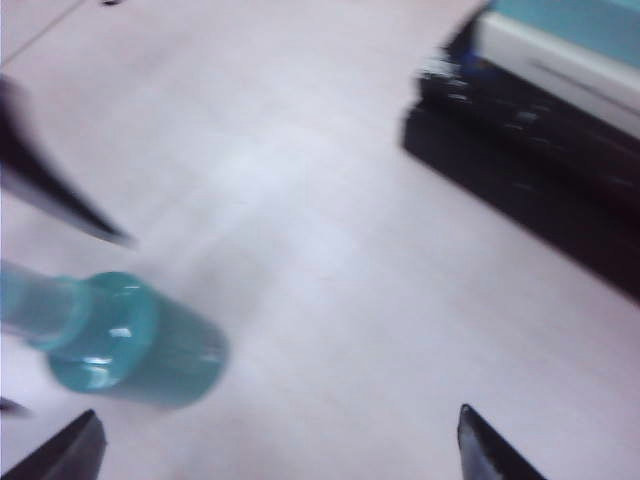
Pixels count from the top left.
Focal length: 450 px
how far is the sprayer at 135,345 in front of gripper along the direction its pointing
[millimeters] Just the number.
62
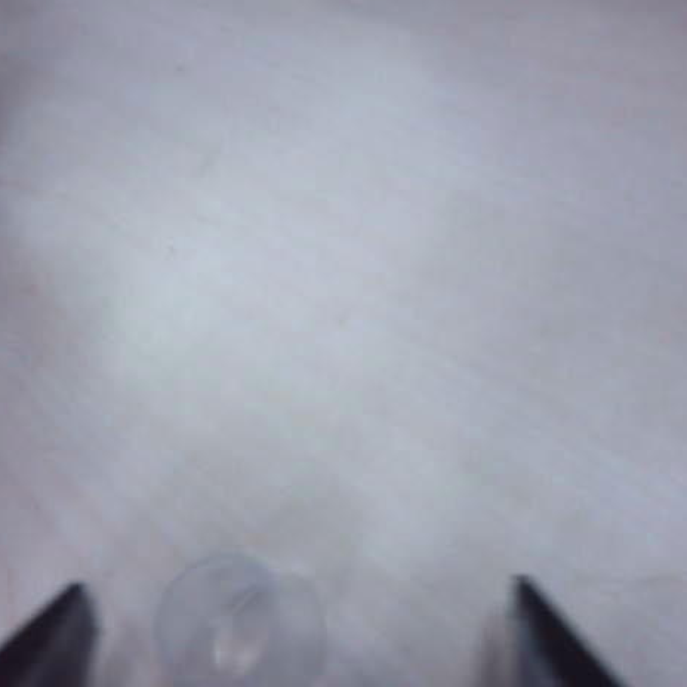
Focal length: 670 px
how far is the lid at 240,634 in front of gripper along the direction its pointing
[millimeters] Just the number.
14
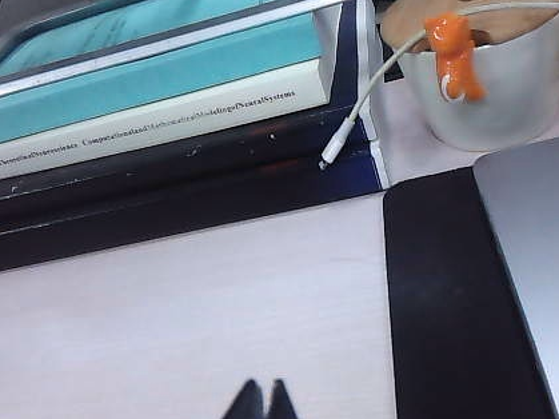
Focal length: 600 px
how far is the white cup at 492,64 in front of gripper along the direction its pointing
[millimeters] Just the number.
235
